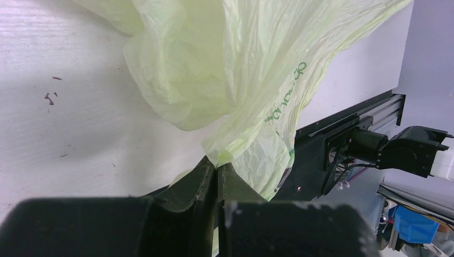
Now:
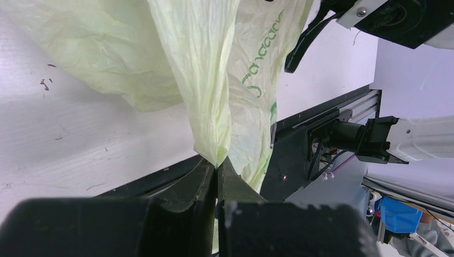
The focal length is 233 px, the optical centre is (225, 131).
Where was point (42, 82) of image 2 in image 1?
[46, 97]
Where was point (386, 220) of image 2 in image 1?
[400, 229]
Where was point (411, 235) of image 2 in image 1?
[426, 244]
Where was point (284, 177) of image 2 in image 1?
[298, 188]
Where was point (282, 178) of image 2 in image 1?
[296, 188]
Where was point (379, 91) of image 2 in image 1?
[403, 96]
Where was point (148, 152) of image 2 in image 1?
[158, 167]
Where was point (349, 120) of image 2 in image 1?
[369, 127]
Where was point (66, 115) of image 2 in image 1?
[71, 131]
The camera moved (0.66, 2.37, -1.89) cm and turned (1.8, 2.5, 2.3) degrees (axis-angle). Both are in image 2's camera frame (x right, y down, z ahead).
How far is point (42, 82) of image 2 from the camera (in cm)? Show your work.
Match in image 1: (46, 97)
Lens distortion: small
Without the rotation = (46, 97) rotated by (-1.8, -2.5, -2.3) degrees = (29, 111)
Shift in y = 111 - 82 = 29 px
Pixels from centre = 111 - 131 = -20 px
Depth = (focal length * move down - pixels from centre * move ahead) / shift = (233 * 2.37 - (-20) * (-1.89)) / 29 = (552.21 - 37.8) / 29 = 514.41 / 29 = 17.7 cm
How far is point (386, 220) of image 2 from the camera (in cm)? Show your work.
Match in image 1: (400, 229)
Lens distortion: small
Without the rotation = (400, 229) rotated by (-1.8, -2.5, -2.3) degrees = (391, 228)
Shift in y = 228 - 220 = 8 px, too small to triangulate
Depth: about 94.5 cm
